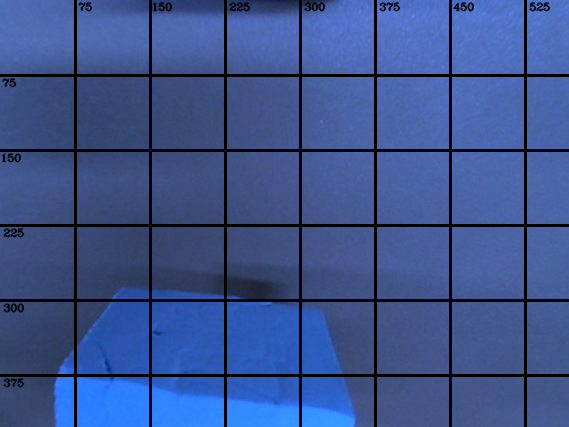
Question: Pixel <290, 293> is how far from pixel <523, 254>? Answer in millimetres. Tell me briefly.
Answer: roughly 80 mm

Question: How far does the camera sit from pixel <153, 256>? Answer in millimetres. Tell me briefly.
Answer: 198 mm, roughly.

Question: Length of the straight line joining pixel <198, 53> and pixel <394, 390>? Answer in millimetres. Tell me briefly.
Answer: They're about 140 mm apart.

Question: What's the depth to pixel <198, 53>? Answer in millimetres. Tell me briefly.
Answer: 178 mm.

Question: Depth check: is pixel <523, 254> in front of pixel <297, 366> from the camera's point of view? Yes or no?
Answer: No

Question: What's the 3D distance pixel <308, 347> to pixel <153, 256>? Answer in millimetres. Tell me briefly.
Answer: approx 80 mm

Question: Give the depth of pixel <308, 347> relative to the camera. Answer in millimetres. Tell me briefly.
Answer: The camera is 140 mm from pixel <308, 347>.

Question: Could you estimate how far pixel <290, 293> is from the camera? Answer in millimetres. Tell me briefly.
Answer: About 201 mm.

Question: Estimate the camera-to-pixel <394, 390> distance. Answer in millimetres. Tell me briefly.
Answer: Depth: 212 mm.

